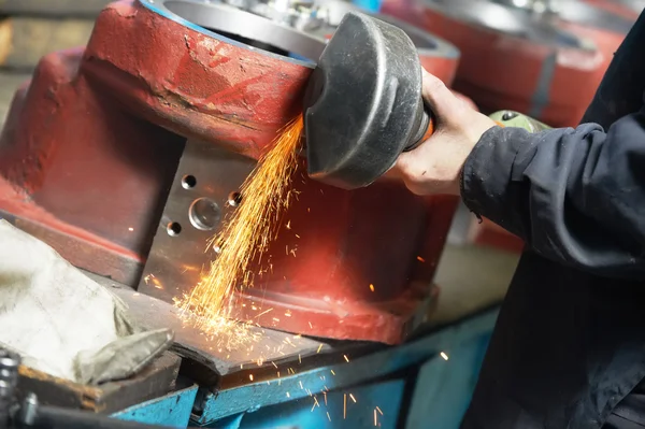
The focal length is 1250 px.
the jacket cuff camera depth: 4.7 ft.
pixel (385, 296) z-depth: 5.7 ft.
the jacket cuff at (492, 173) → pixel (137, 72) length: 1.5 ft.
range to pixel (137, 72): 5.1 ft.
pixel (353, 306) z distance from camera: 5.5 ft.
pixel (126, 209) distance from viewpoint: 5.4 ft.
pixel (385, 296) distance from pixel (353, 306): 0.3 ft.
